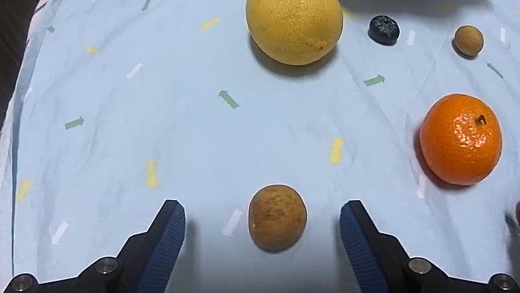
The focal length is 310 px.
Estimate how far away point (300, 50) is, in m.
0.160
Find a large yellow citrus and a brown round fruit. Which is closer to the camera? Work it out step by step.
Large yellow citrus: pixel (294, 17), depth ≈ 15.0 cm
Brown round fruit: pixel (278, 212), depth ≈ 12.2 cm
Depths: 12.2 < 15.0
Closer: brown round fruit
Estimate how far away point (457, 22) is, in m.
0.201
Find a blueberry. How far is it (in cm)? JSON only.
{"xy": [384, 30], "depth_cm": 18.6}
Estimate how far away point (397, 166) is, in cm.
14.9
